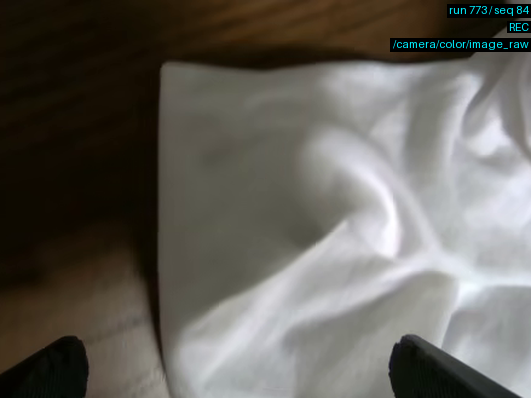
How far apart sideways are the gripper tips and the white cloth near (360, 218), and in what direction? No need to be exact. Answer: 4 cm to the right.
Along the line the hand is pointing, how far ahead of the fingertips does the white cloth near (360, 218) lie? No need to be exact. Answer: Approximately 5 cm.
